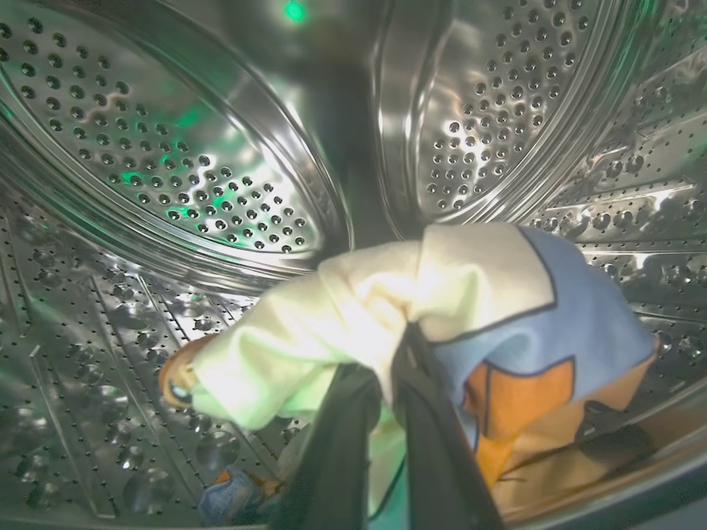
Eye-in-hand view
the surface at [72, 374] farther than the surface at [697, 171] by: 1.6in
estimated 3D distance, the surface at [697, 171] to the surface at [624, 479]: 8.3in
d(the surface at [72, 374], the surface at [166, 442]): 2.9in
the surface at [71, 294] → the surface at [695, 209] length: 16.7in
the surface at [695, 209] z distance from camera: 8.0in
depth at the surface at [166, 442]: 9.5in
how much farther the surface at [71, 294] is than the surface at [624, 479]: 6.5in
